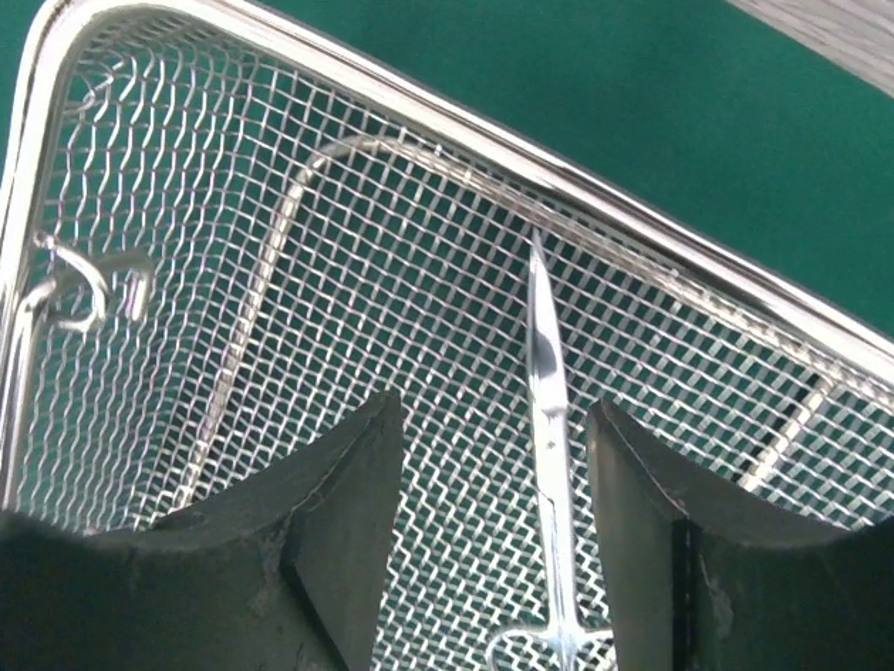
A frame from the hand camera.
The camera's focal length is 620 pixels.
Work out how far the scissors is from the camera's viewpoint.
201mm
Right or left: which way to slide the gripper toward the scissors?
right
